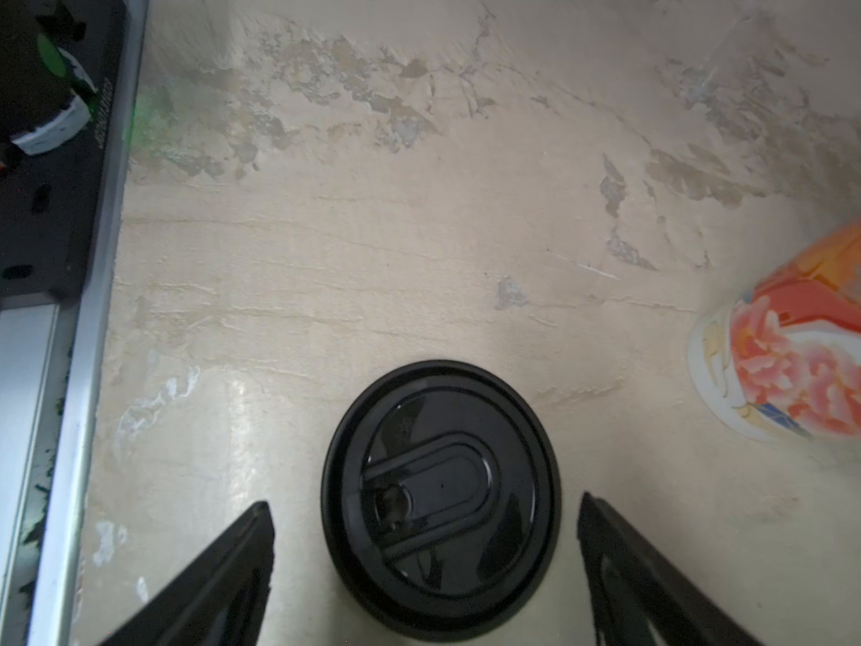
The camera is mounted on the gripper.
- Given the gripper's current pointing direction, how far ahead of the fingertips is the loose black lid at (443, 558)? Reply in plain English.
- To be level with the loose black lid at (443, 558), the gripper must still advance 0.010 meters.
